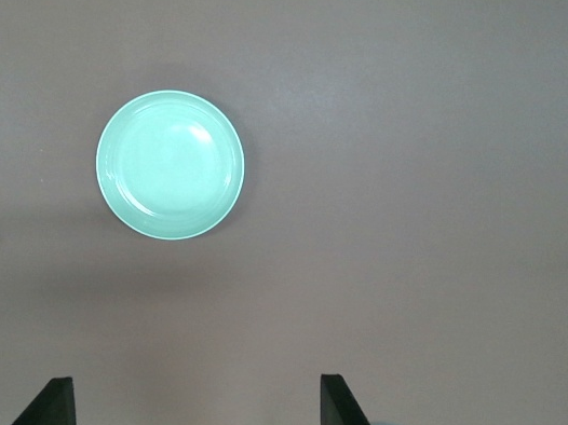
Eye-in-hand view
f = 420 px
<question>What lateral correction lines the TCP up with the pale green plate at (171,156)? Answer in meters. Reply in plain English.</question>
<answer>From here, 0.059 m left.</answer>
<question>In the end effector's frame, where vertically is the pale green plate compared with the gripper's line of pointing? Answer in meters. Reply in plain English.</question>
<answer>The pale green plate is 0.114 m up.</answer>
<question>Along the approach axis only, how far from the fingertips to the pale green plate? Answer in meters. Reply in plain English.</question>
<answer>Estimated 0.429 m.</answer>
